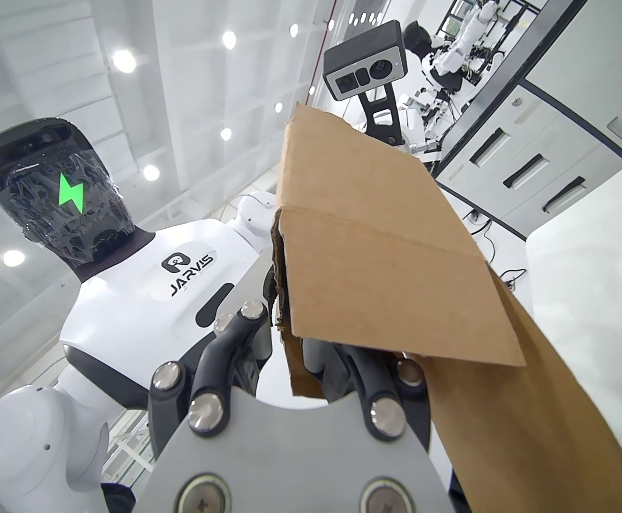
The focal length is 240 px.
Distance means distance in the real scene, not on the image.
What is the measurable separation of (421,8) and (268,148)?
4184mm

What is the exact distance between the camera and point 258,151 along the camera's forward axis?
5.210m

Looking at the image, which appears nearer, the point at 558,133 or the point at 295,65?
the point at 558,133

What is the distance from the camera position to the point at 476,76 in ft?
4.951

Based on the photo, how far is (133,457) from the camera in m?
3.261

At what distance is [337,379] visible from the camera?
0.079 metres

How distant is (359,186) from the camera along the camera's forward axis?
97 millimetres

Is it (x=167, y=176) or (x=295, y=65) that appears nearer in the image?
(x=167, y=176)

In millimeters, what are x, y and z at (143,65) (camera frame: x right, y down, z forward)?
(-2044, -2315, 2652)

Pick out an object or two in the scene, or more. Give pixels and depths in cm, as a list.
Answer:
- carton [372, 265]: 7.8 cm

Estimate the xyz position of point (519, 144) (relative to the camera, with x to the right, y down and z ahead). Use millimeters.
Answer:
(577, -308, 635)

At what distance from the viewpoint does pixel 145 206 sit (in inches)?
143.88

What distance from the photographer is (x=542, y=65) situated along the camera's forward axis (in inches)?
19.75

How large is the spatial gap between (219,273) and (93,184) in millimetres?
252

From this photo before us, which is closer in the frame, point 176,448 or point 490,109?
point 176,448

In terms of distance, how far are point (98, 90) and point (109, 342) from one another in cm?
354.0

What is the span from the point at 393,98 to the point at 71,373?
492 mm

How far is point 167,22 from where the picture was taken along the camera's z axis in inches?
102.40
